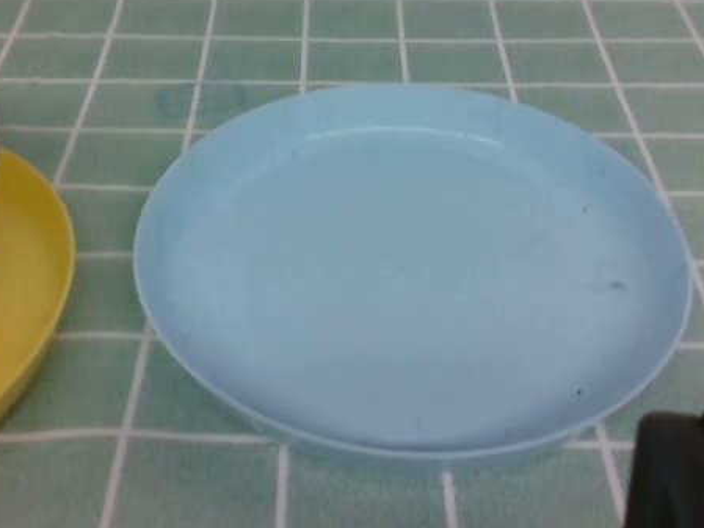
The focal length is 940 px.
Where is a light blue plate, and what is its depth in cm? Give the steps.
Position in the image: (408, 274)
Opposite edges: (136, 266), (691, 283)
Size in the image = sqrt((691 - 136)^2 + (283 - 266)^2) = 555 px
True size: about 18.7 cm
Distance from the camera = focal length * true size / size in the image = 940 * 18.7 / 555 = 31.7 cm
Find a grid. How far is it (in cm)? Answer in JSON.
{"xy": [115, 39], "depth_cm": 45.2}
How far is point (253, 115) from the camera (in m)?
0.387
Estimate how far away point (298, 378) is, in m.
0.304
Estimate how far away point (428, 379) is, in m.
0.305
